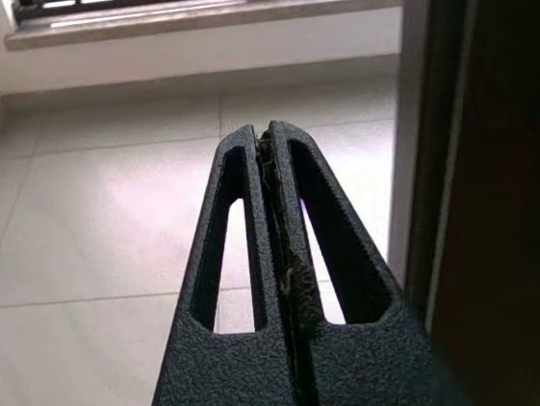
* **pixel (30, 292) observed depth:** 1.54 metres
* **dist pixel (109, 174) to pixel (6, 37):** 0.58 metres
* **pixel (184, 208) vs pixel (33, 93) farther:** pixel (33, 93)
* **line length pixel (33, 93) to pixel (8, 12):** 0.29 metres
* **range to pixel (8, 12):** 1.87 metres
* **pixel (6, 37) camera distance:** 1.90 metres
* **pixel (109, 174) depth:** 1.82 metres
